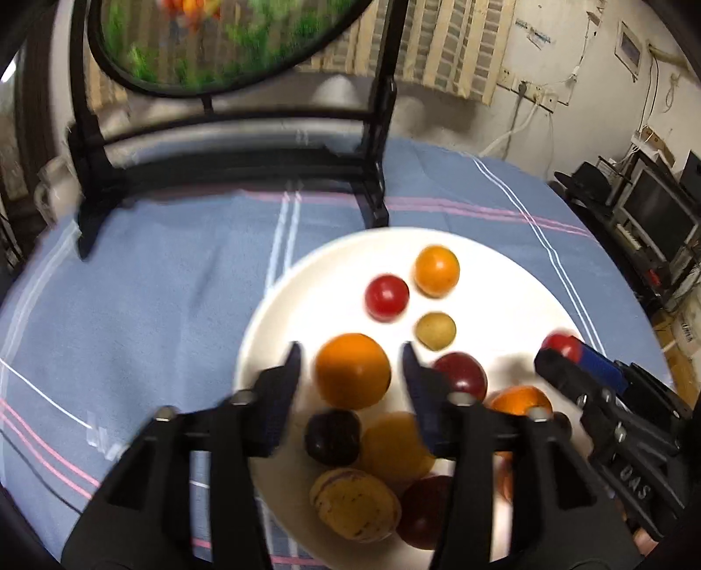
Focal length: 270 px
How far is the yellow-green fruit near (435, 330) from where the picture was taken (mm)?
Estimated at 166mm.
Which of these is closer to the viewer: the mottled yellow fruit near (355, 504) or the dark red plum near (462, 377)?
Pretty sure it's the mottled yellow fruit.
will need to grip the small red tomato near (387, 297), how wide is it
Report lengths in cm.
Around 3.0cm, I'd say.
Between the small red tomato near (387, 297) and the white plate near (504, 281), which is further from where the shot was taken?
The white plate.
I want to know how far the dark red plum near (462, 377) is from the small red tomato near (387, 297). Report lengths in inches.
approx 2.8in
